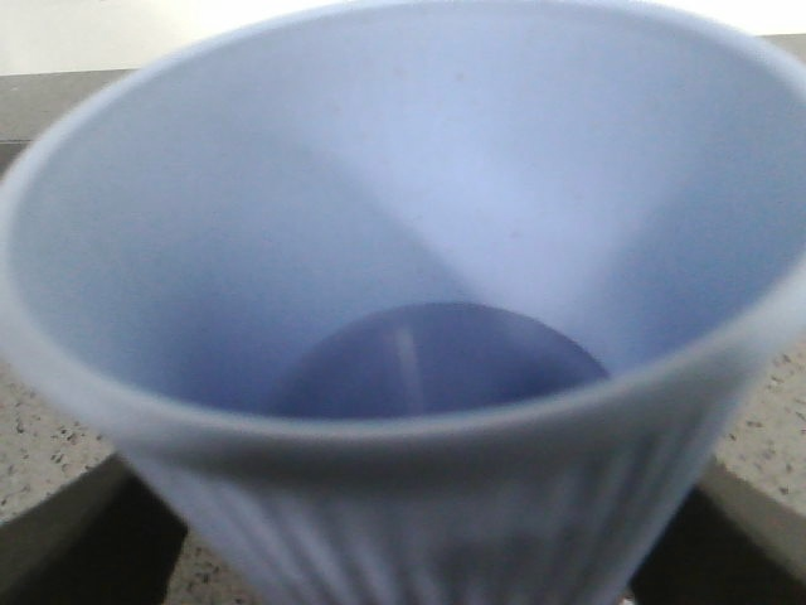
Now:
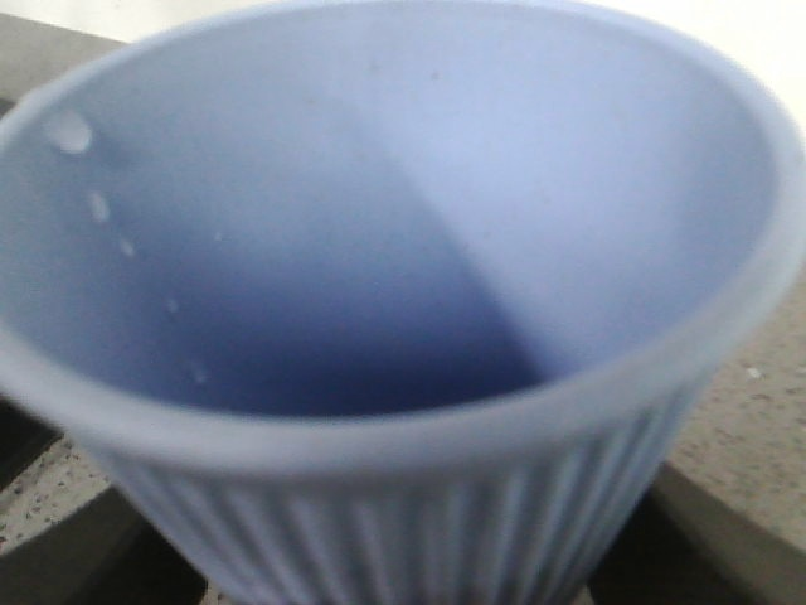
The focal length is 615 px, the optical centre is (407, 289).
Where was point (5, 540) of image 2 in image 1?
out of view
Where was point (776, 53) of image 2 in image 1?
out of view
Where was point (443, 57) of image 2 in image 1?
out of view
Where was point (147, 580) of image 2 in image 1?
on the gripper
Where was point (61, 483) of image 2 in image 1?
out of view
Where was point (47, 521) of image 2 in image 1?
out of view
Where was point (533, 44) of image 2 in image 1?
out of view
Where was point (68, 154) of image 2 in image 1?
out of view
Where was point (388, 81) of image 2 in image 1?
out of view
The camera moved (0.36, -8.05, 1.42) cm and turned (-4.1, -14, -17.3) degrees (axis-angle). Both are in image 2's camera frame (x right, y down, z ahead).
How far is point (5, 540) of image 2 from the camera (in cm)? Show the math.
Match in image 1: out of view, so can't triangulate
Depth by eye ≈ 19.0 cm
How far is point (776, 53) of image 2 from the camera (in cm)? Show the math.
Match in image 1: out of view, so can't triangulate
Depth by eye ≈ 27.4 cm
